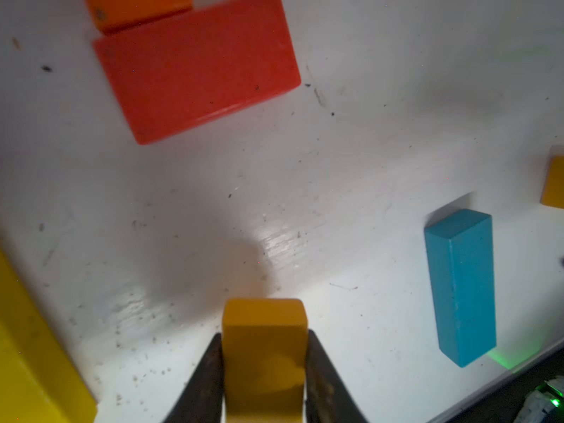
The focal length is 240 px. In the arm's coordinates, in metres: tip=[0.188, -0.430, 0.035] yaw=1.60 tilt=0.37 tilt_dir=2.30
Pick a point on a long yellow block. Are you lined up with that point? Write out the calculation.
Long yellow block: at (0, 373)
Spot straight below the gripper: (261, 341)
Gap right in the image ≈ -0.088 m
Gap up in the image ≈ 0.004 m
Image right, in the arm's axes = (cos(yaw), sin(yaw)) = (cos(1.60), sin(1.60)) = (-0.029, 1.000)
Image up, in the arm's axes = (-sin(yaw), cos(yaw)) = (-1.000, -0.029)
Move = gap right × image right + gap up × image up = -0.088 × (-0.029, 1.000) + 0.004 × (-1.000, -0.029) = (-0.001, -0.088) m
Goal = tip + move = (0.188, -0.430) + (-0.001, -0.088) = (0.187, -0.518) m
Distance to move = √((-0.001)² + (-0.088)²) = 0.088 m
Lined up (within 0.02 m)? 0.088 ≥ 0.02, so no
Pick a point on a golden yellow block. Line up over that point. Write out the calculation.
Golden yellow block: at (263, 323)
Spot straight below the gripper: (261, 341)
Gap right in the image ≈ -0.003 m
Gap up in the image ≈ 0.018 m
Image right, in the arm's axes = (cos(yaw), sin(yaw)) = (cos(1.60), sin(1.60)) = (-0.029, 1.000)
Image up, in the arm's axes = (-sin(yaw), cos(yaw)) = (-1.000, -0.029)
Move = gap right × image right + gap up × image up = -0.003 × (-0.029, 1.000) + 0.018 × (-1.000, -0.029) = (-0.018, -0.004) m
Goal = tip + move = (0.188, -0.430) + (-0.018, -0.004) = (0.170, -0.434) m
Distance to move = √((-0.018)² + (-0.004)²) = 0.018 m
Lined up to begin with (within 0.02 m)? 0.018 < 0.02, so yes
